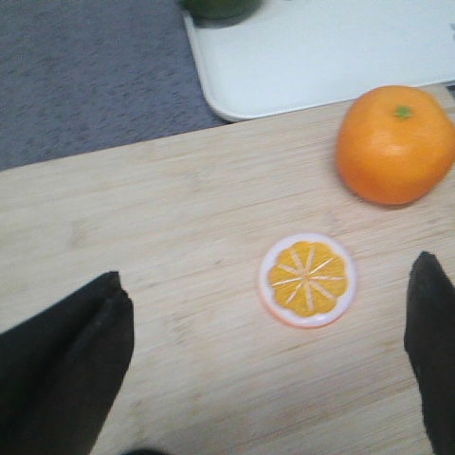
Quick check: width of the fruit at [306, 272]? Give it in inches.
2.2 in
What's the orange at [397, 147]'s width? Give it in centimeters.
7.2 cm
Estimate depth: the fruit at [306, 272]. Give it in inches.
10.7 in
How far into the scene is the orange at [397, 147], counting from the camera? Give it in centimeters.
26.9 cm
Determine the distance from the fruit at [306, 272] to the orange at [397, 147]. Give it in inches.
3.5 in
